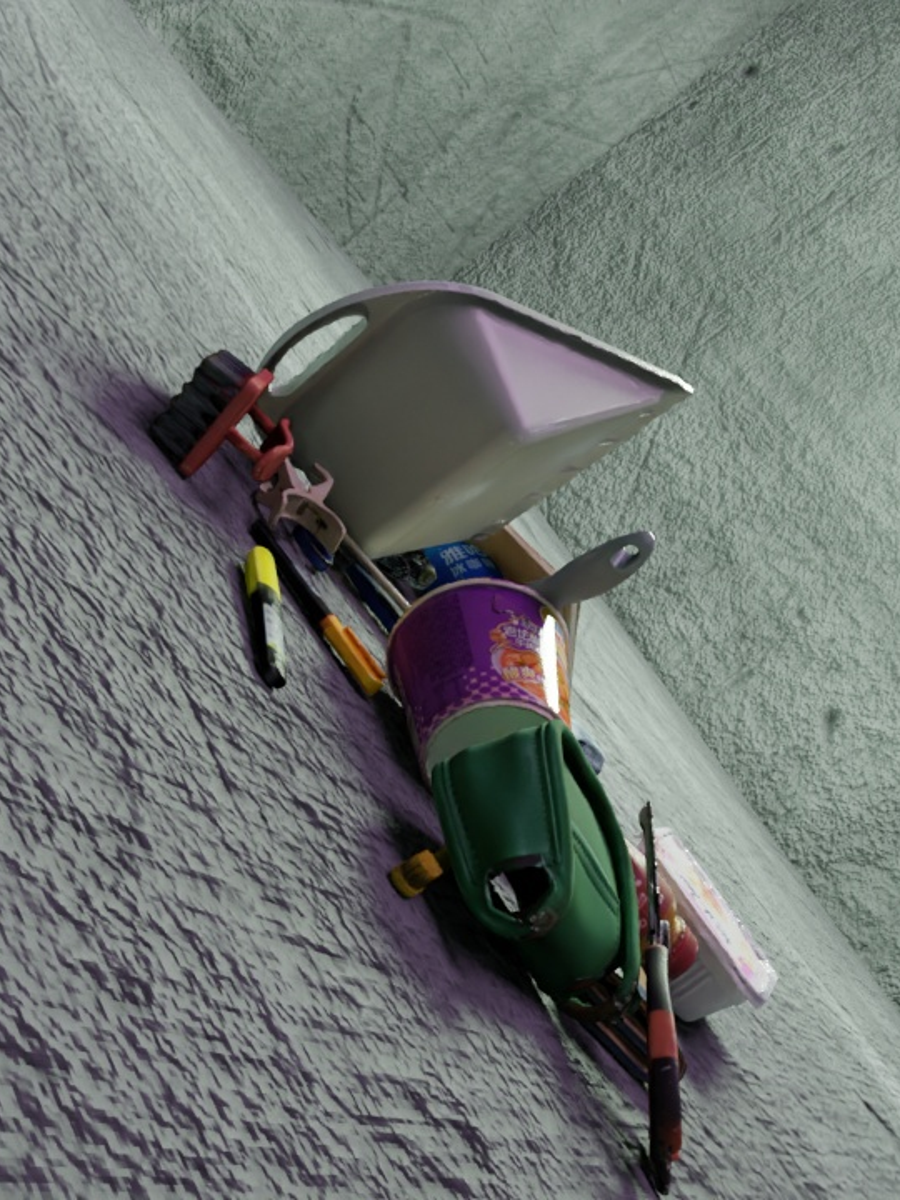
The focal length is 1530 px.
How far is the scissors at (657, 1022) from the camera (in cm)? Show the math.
Edge pixels: (652, 809), (662, 1194)
Actual span parallel to the image plane ≈ 19.6 cm
Span in the image = √((662 - 652)² + (1194 - 809)²) = 385 px
Distance from the camera = focal length · actual span / span in the image = 1530 · 19.6 / 385 = 77.9 cm
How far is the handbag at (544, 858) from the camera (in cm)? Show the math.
Edge pixels: (508, 733), (606, 1015)
Actual span parallel to the image plane ≈ 14.4 cm
Span in the image = √((606 - 508)² + (1015 - 733)²) = 299 px
Distance from the camera = focal length · actual span / span in the image = 1530 · 14.4 / 299 = 73.7 cm
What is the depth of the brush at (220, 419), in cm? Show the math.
Edge pixels: (147, 430), (293, 431)
Actual span parallel to the image plane ≈ 8.4 cm
Span in the image = √((293 - 147)² + (431 - 430)²) = 146 px
Distance from the camera = focal length · actual span / span in the image = 1530 · 8.4 / 146 = 88.0 cm
